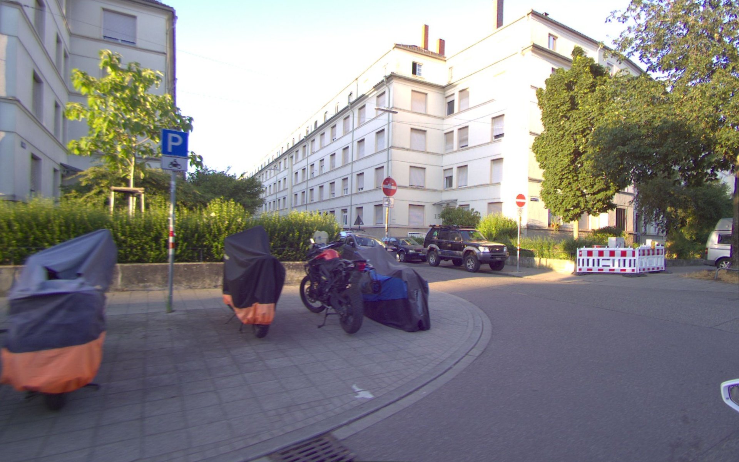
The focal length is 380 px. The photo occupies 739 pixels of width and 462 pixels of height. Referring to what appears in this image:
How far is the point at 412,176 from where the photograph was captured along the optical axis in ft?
103

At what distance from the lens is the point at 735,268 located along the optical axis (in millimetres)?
14867

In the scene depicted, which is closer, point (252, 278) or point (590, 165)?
point (252, 278)

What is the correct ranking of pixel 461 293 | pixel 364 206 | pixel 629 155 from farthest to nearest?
pixel 364 206 > pixel 629 155 > pixel 461 293

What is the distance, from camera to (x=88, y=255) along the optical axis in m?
3.86

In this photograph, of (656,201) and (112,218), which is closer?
(112,218)

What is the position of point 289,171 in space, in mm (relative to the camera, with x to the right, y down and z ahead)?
(-12667, -9193, 58076)

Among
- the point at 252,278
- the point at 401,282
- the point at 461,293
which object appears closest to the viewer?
the point at 252,278

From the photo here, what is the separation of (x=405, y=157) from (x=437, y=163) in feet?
10.5

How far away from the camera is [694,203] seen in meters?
24.3

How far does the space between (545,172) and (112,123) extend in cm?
1987

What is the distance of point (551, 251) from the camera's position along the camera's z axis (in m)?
17.4

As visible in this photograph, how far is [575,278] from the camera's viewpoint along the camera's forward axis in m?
14.5

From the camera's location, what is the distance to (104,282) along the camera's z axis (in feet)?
13.5

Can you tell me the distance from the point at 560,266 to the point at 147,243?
51.7 feet

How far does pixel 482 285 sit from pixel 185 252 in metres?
8.16

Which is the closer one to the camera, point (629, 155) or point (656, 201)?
point (629, 155)

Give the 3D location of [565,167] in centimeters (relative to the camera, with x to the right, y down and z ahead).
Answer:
(1000, -331, 1957)

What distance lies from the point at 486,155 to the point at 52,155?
84.6 ft

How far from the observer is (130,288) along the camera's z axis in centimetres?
811

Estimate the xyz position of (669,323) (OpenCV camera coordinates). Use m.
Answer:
(5.20, 1.51, 6.64)

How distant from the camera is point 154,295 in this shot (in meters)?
7.54

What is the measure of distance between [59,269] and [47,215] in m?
5.25
